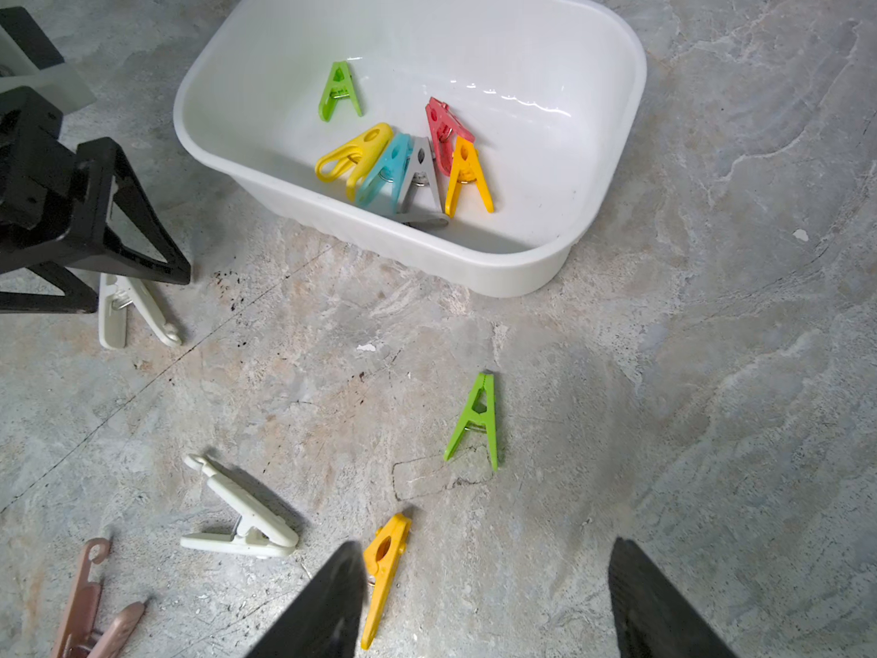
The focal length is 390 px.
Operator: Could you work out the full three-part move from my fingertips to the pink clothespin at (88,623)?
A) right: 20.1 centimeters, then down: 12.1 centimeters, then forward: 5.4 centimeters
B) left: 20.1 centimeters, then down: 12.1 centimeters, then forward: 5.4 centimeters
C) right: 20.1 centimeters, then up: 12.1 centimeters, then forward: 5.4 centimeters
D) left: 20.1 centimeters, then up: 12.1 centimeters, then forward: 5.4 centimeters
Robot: B) left: 20.1 centimeters, then down: 12.1 centimeters, then forward: 5.4 centimeters
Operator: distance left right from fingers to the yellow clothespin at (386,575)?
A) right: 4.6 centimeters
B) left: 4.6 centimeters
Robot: B) left: 4.6 centimeters
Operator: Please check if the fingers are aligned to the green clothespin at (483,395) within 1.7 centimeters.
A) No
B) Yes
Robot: A) No
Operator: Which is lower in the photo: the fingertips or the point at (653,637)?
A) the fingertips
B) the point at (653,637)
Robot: B) the point at (653,637)
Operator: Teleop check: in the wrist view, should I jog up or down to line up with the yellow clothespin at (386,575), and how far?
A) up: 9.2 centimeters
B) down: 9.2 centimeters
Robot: B) down: 9.2 centimeters
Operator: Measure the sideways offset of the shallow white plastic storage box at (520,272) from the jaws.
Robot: right: 1.9 centimeters
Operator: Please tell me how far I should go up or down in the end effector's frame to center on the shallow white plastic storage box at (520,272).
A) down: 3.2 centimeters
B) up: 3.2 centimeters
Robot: B) up: 3.2 centimeters
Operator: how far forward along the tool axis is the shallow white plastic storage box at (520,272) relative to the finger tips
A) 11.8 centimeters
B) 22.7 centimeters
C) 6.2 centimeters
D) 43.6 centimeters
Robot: A) 11.8 centimeters
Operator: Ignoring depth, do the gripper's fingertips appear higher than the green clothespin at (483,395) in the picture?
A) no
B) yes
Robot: A) no
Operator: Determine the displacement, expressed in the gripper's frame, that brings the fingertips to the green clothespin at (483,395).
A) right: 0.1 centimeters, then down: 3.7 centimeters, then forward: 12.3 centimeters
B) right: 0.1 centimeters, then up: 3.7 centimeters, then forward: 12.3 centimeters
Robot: A) right: 0.1 centimeters, then down: 3.7 centimeters, then forward: 12.3 centimeters
